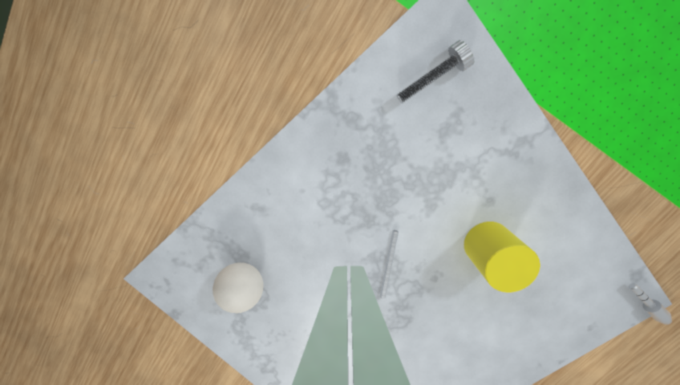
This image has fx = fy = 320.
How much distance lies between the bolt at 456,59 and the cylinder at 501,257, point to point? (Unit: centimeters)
about 14.0 cm
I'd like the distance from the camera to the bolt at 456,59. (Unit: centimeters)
about 21.2 cm
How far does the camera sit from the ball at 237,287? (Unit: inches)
about 9.5 in
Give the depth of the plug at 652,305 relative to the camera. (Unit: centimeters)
about 27.2 cm
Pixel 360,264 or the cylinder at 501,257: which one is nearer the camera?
the cylinder at 501,257
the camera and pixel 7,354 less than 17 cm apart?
no
